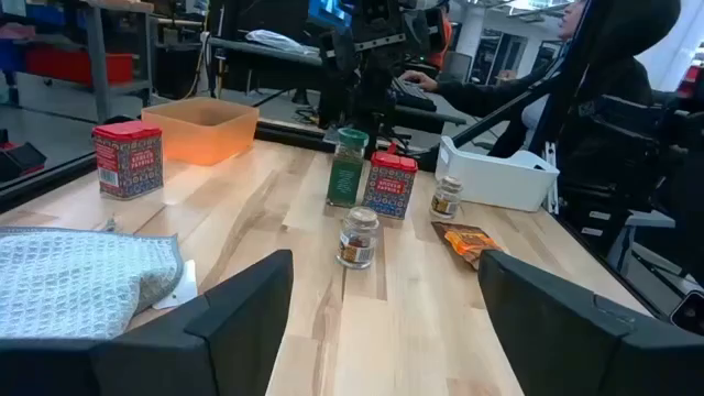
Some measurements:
How far is the green cap @ x=353, y=138 from where the picture was taken, in cm? 48.8 centimetres.
What's the fingertip-to-target distance if the target is the shiny orange seasoning-mix packet @ x=468, y=240, in cm? 39.3 centimetres.
Say whether the green cap @ x=353, y=138 is left of the gripper. Reply YES or NO. YES.
